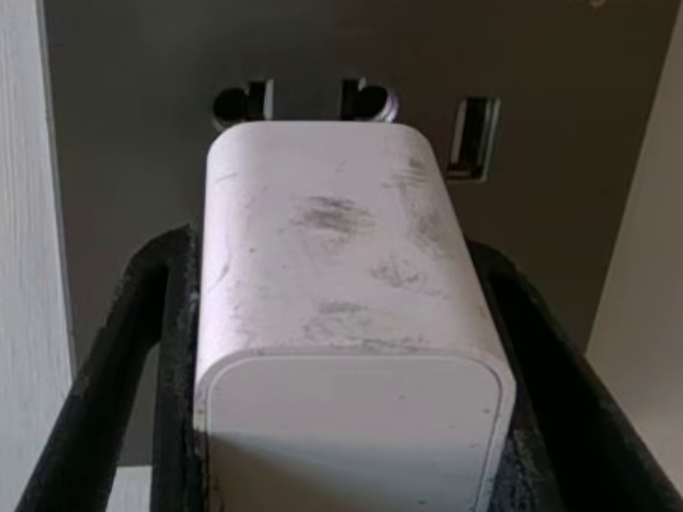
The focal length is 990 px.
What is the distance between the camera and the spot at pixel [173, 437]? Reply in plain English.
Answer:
Relative to the camera, the spot at pixel [173, 437] sits at a depth of 92 mm.
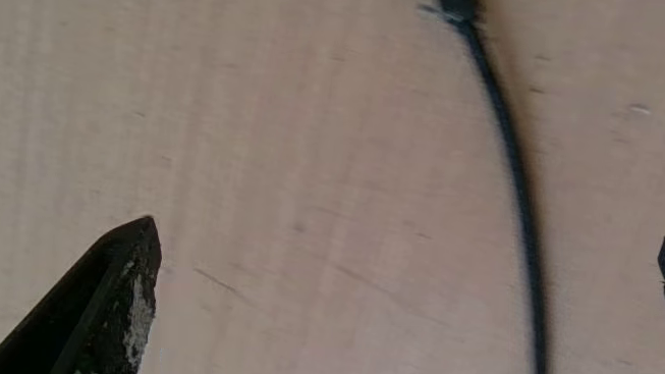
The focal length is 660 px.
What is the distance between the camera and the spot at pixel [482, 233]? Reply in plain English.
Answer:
Relative to the camera, the spot at pixel [482, 233] sits at a depth of 199 mm.
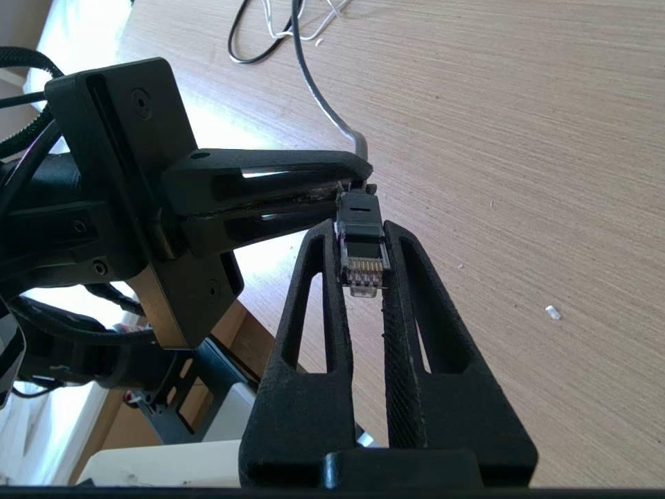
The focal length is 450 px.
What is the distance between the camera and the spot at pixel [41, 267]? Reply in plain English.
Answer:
Relative to the camera, the spot at pixel [41, 267] sits at a depth of 160 mm.
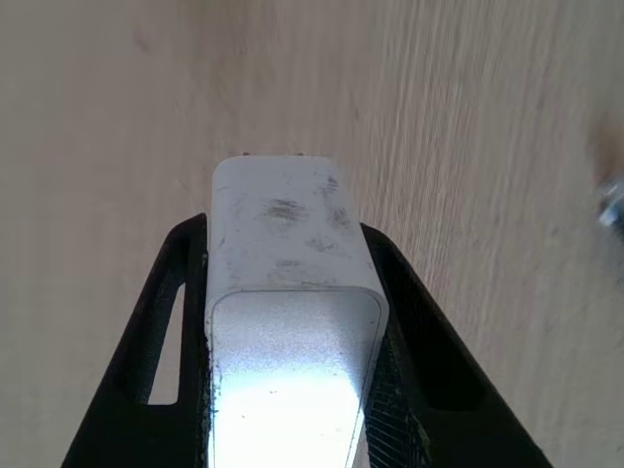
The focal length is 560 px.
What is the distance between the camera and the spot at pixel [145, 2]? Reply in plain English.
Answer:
Relative to the camera, the spot at pixel [145, 2] sits at a depth of 177 mm.
